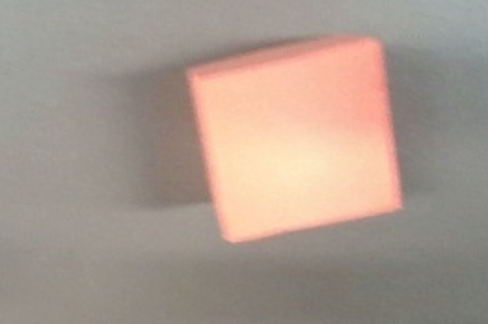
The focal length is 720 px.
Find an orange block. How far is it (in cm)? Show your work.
Location: (297, 129)
Edges: (205, 155), (390, 118)
Apparent span = sqrt((390 - 205)^2 + (155 - 118)^2) = 189 px
Physical span: about 6.4 cm
Depth = focal length * physical span / apparent span = 720 * 6.4 / 189 = 24.4 cm
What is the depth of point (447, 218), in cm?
31.6
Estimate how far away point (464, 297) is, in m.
0.326
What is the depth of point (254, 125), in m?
0.248
